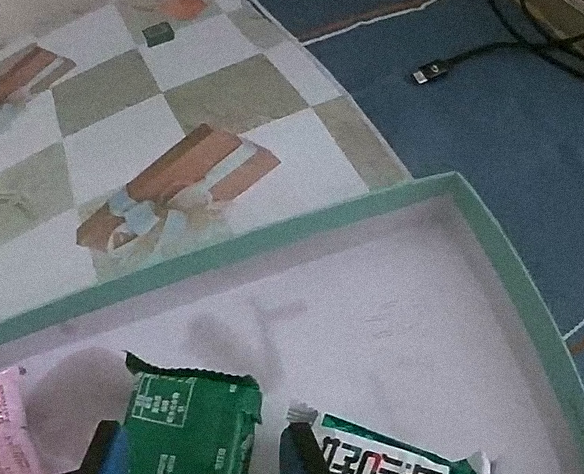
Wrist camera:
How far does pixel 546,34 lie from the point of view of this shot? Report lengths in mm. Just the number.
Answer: 295
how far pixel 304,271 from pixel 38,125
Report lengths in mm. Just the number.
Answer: 199
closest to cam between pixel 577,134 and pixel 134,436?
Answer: pixel 134,436
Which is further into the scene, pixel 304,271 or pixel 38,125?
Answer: pixel 38,125
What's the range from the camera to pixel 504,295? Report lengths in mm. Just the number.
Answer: 180
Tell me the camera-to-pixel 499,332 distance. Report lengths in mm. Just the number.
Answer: 183
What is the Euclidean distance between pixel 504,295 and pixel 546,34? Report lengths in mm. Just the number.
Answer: 230
